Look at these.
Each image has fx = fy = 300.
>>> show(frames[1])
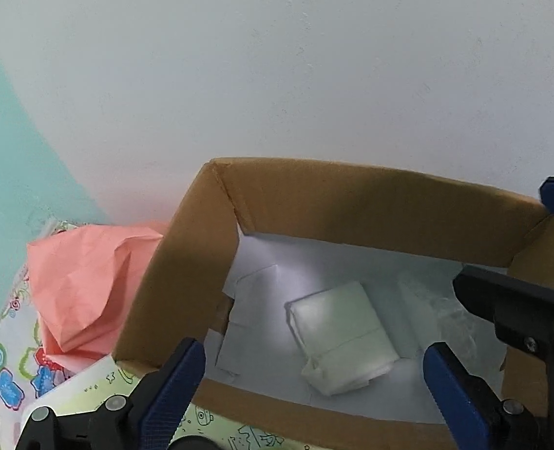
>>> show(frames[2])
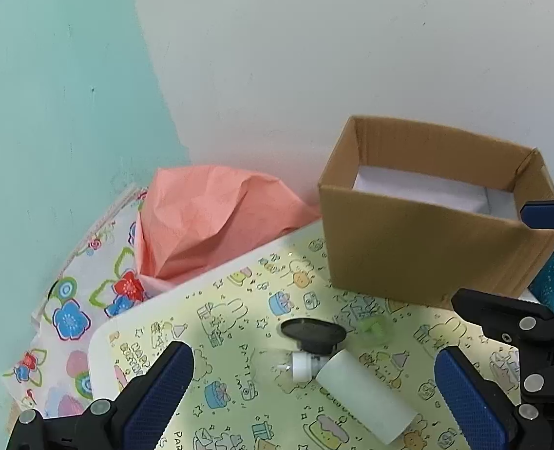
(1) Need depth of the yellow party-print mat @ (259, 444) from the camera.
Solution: Approximately 0.242 m.
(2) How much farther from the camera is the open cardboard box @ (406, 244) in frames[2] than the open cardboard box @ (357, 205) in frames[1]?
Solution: 0.058 m.
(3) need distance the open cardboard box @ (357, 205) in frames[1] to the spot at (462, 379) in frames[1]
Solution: Approximately 0.131 m.
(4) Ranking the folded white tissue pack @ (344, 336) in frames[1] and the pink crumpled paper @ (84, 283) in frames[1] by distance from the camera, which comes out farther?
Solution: The pink crumpled paper.
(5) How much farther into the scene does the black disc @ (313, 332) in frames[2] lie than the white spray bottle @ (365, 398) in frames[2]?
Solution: Approximately 0.066 m.
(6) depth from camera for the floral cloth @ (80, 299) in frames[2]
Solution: Approximately 0.440 m.
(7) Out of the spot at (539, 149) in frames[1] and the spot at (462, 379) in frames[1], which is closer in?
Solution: The spot at (462, 379) in frames[1].
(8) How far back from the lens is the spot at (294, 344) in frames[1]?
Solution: Approximately 0.259 m.
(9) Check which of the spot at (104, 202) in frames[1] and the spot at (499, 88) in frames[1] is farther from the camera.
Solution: The spot at (104, 202) in frames[1].
